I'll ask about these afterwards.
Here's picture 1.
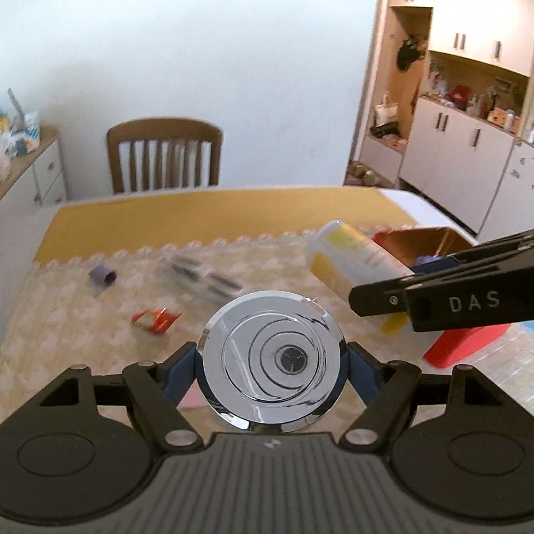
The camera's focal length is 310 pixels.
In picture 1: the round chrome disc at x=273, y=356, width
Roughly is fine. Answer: roughly 0.06 m
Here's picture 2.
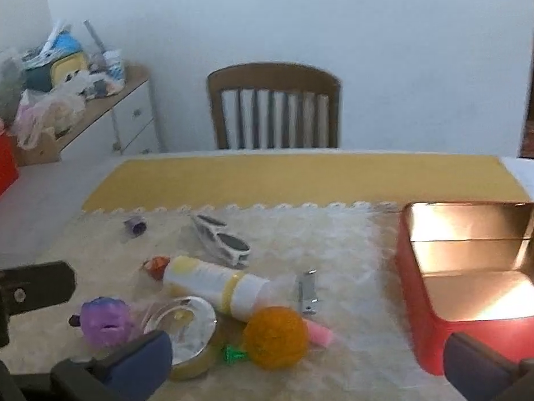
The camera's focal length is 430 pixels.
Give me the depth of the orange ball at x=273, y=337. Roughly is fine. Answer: Roughly 0.32 m from the viewpoint.
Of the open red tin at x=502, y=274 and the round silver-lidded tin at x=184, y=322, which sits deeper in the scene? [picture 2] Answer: The open red tin lies farther out.
